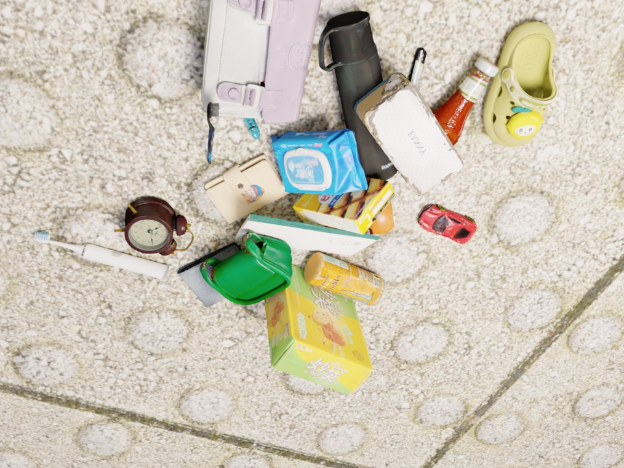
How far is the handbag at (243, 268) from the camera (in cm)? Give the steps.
Endpoints: (215, 290), (288, 245)
Physical size ≈ 14.1 cm
Apparent size = √((288 - 215)² + (290 - 245)²) = 86 px
Focal length ≈ 600 px
Depth = focal length × physical size / apparent size = 600 × 14.1 / 86 = 98.4 cm
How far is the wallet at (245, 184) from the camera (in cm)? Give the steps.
Endpoints: (213, 204), (276, 171)
Physical size ≈ 11.4 cm
Apparent size = √((276 - 213)² + (204 - 171)²) = 71 px
Depth = focal length × physical size / apparent size = 600 × 11.4 / 71 = 96.3 cm
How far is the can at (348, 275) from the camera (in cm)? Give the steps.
Endpoints: (305, 265), (382, 292)
Physical size ≈ 14.6 cm
Apparent size = √((382 - 305)² + (292 - 265)²) = 82 px
Depth = focal length × physical size / apparent size = 600 × 14.6 / 82 = 106.8 cm
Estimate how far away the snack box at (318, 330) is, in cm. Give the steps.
Endpoints: (298, 267), (298, 377)
Physical size ≈ 18.8 cm
Apparent size = 377 - 267 = 110 px
Depth = focal length × physical size / apparent size = 600 × 18.8 / 110 = 102.5 cm
